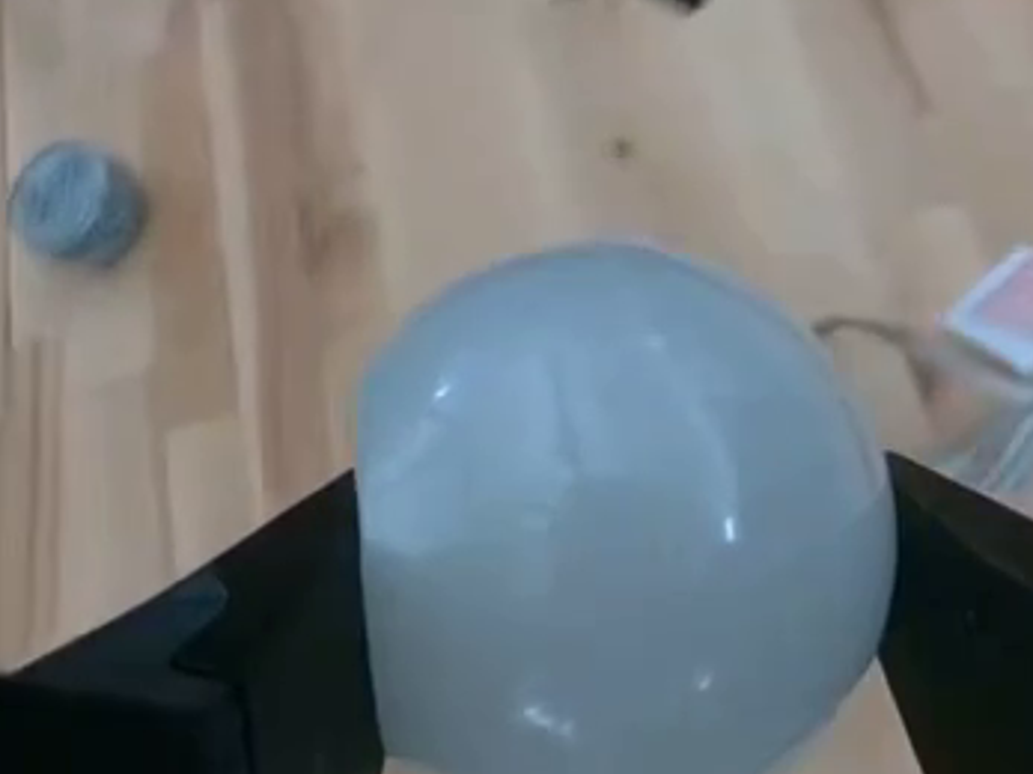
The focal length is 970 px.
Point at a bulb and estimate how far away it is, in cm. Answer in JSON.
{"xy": [623, 492], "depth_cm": 8.0}
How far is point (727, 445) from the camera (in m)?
0.083
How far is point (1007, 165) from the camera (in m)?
0.426
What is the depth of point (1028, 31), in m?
0.441
